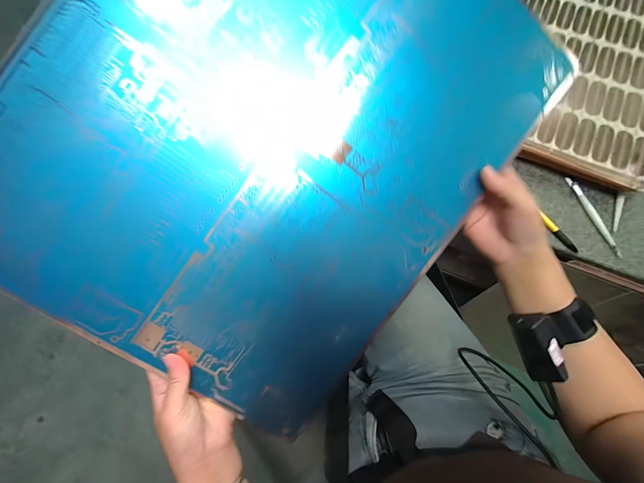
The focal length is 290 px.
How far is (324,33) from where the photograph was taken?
26.9 cm

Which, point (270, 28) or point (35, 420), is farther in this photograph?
point (35, 420)

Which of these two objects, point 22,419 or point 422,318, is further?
point 22,419

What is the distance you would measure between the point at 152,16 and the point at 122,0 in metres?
0.03

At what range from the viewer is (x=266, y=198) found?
281mm

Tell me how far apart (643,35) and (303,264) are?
756mm

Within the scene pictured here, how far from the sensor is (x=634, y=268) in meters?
0.47

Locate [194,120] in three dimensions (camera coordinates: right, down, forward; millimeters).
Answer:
(-116, -110, 263)

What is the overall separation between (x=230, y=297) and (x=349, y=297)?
12.2 centimetres

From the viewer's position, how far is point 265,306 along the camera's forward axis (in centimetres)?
29.0

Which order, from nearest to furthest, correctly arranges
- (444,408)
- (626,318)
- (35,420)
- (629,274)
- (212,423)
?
(212,423) < (444,408) < (629,274) < (626,318) < (35,420)

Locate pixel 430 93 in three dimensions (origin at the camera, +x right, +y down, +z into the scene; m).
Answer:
(0.105, -0.144, 0.287)

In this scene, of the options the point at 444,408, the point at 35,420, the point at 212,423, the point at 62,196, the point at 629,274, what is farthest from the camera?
the point at 35,420

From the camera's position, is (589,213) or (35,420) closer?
(589,213)

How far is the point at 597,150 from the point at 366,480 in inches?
23.62

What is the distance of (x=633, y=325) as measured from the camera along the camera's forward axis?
655 mm

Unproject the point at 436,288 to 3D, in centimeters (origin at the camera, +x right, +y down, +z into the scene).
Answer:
(20.2, 8.3, 51.7)

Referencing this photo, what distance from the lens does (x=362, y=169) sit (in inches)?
11.35

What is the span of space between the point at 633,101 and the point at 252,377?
0.74 metres

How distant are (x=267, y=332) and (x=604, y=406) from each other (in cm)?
36.0

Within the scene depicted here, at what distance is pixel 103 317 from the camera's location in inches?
10.69

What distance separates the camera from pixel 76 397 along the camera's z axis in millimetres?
856

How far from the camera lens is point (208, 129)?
26.6 cm
